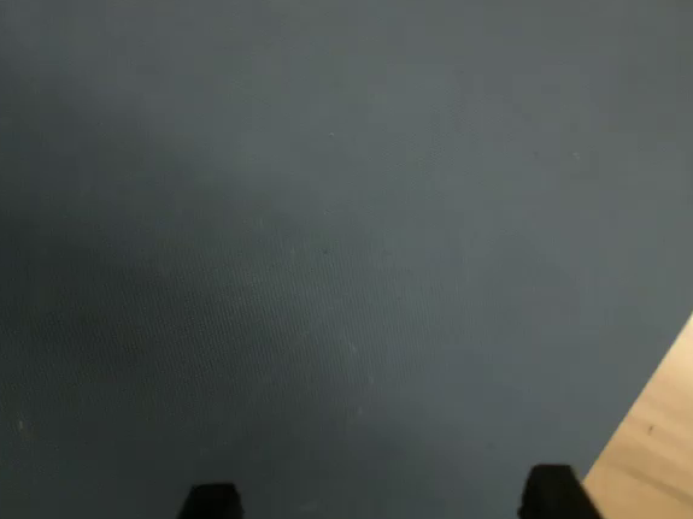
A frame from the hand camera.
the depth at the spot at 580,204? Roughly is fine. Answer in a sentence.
The depth is 23 cm.
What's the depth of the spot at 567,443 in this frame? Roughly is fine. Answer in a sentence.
The depth is 25 cm.
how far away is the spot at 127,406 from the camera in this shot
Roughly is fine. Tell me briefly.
About 21 cm.
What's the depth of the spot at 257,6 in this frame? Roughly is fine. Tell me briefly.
Around 19 cm.
